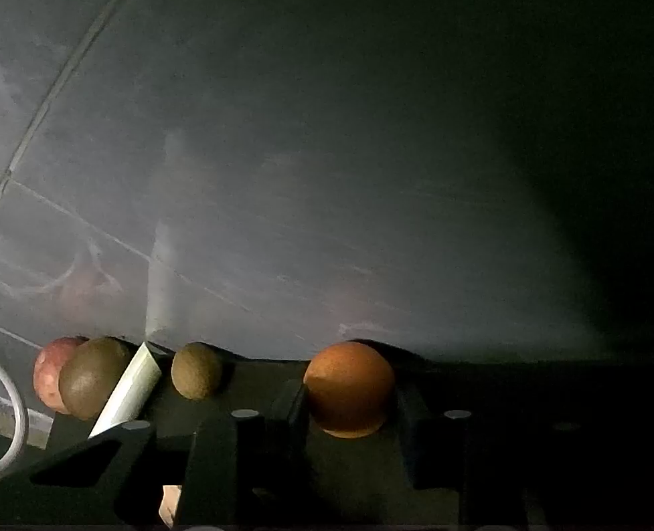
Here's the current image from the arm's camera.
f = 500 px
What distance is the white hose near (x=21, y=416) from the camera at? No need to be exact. 0.54 m
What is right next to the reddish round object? A larger brown round object
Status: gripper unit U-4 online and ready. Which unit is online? The unit online is U-4.
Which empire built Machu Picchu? The Inca Empire
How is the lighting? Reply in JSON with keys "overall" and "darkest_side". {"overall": "dim and uneven", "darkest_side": "right"}
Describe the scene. Several round, fruit-like objects and a pale stick-like piece sit on a dark surface along the edge of a grey, tiled-looking area. Black gripper parts reach in from the bottom, with an orange ball-shaped object between two of them. A curved white tube shows at the left edge.
